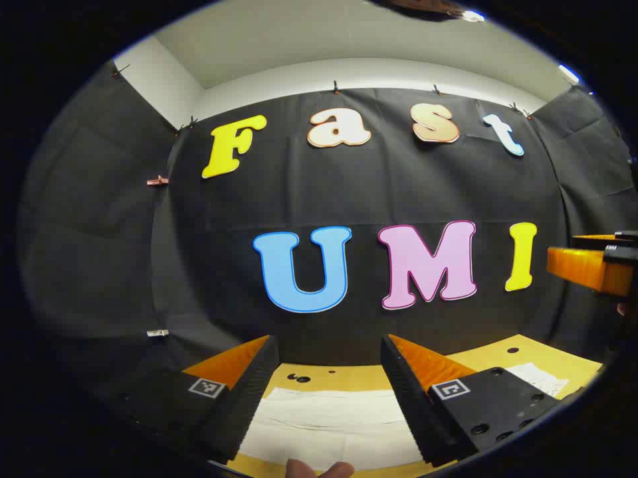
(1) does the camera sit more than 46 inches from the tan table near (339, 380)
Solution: No.
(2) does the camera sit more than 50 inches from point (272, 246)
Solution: No.
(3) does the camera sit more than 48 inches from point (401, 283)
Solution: No.
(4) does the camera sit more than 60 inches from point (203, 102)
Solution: No.
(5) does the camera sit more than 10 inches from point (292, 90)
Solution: Yes.
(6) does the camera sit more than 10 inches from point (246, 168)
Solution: Yes.
